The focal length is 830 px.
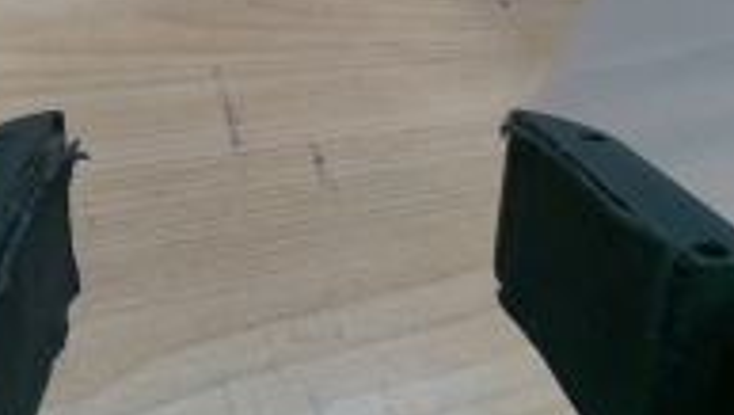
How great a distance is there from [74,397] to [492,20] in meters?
0.171

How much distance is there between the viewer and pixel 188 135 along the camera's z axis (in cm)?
22.4

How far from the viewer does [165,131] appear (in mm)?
223

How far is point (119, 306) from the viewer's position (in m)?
0.194

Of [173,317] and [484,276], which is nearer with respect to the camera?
[173,317]

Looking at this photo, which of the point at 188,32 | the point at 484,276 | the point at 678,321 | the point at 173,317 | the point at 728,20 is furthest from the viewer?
the point at 188,32

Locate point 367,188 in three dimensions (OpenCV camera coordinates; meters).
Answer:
(-0.001, -0.005, 0.226)

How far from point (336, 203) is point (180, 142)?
46mm

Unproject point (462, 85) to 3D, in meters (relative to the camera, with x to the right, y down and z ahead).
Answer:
(0.027, -0.037, 0.253)

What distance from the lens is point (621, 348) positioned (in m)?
0.086

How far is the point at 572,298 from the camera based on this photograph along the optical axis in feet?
0.309

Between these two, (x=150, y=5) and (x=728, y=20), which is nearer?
(x=728, y=20)

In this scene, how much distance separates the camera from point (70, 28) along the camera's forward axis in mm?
237

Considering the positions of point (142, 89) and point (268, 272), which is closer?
point (268, 272)

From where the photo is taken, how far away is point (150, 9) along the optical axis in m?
0.247

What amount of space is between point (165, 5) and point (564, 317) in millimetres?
189

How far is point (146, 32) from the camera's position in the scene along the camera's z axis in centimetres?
24.1

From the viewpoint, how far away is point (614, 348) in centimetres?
8.8

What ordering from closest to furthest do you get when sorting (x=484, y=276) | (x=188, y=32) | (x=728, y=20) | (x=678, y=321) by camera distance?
(x=678, y=321) < (x=728, y=20) < (x=484, y=276) < (x=188, y=32)

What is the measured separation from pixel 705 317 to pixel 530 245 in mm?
25

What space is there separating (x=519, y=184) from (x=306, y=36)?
0.526ft

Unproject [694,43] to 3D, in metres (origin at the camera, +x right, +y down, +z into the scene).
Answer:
(0.065, -0.034, 0.182)

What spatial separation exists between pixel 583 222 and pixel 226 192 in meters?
0.139
